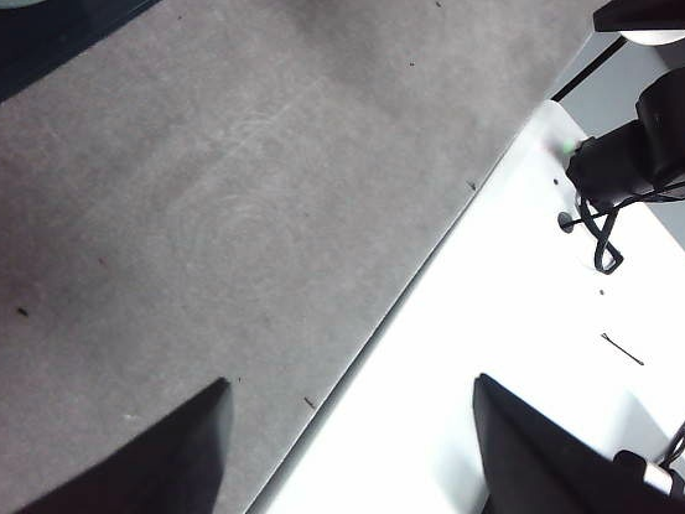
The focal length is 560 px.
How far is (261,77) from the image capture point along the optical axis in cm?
37.2

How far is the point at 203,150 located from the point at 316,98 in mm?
95

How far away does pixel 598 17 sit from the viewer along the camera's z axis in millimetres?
237

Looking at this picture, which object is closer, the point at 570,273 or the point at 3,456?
the point at 3,456

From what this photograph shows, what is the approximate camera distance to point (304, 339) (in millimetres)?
341

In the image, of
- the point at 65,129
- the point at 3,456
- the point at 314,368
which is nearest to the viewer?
the point at 3,456

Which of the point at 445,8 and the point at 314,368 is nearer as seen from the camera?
the point at 314,368

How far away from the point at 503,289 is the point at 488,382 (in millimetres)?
328

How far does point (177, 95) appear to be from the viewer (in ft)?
1.115

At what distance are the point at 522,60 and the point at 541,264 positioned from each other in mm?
195

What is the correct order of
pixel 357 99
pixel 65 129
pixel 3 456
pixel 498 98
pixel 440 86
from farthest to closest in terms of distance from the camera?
pixel 498 98 → pixel 440 86 → pixel 357 99 → pixel 65 129 → pixel 3 456

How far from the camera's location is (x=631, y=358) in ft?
1.588

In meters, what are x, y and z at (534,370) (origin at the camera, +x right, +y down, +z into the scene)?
(0.146, 0.087, 0.425)

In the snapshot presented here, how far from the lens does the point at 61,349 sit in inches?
10.93

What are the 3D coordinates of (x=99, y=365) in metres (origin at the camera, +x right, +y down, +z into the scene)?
(-0.121, 0.054, 0.284)

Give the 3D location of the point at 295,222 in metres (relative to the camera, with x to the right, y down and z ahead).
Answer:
(-0.030, -0.022, 0.358)

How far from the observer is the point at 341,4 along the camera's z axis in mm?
423

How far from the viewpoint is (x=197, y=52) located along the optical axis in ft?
1.160

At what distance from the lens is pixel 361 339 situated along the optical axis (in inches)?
14.18

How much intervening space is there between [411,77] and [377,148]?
77 millimetres

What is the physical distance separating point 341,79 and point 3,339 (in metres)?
0.267

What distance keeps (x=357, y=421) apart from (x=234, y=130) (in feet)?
0.641
